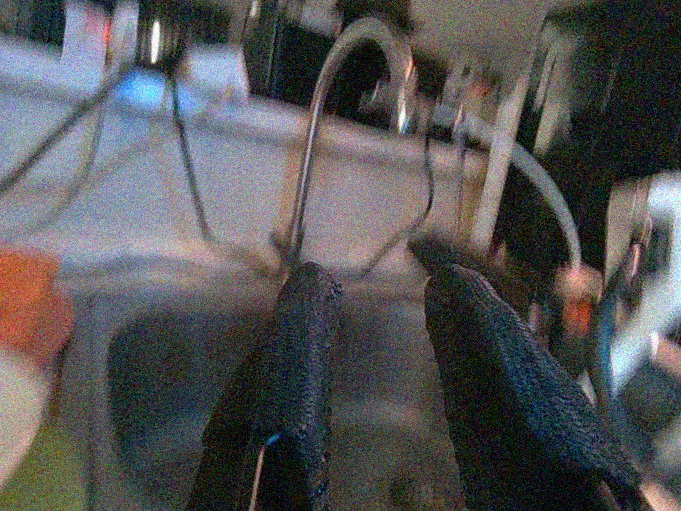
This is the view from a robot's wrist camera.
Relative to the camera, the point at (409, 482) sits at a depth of 56cm.
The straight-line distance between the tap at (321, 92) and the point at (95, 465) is 43cm.
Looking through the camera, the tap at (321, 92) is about 52cm away.
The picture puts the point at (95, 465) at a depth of 24cm.
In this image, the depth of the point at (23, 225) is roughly 46cm.
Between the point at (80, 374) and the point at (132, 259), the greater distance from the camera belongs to the point at (132, 259).
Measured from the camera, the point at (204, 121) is 52cm away.
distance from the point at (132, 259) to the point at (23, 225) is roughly 11cm
